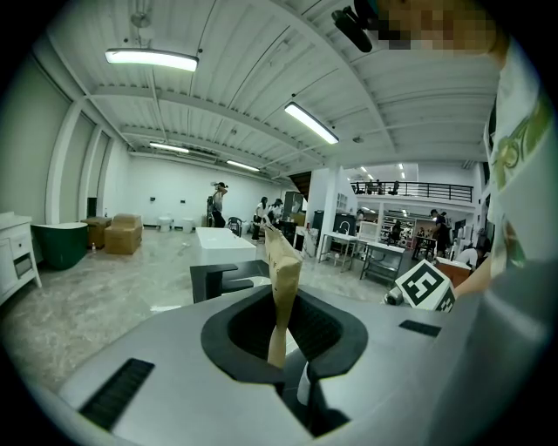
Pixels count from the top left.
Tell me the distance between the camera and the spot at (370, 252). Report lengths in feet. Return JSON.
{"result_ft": 8.4}
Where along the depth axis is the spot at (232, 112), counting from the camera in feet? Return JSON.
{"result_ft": 6.9}
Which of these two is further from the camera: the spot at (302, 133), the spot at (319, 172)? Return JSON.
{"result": "spot at (319, 172)"}
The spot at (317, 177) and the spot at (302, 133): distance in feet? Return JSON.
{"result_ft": 5.7}
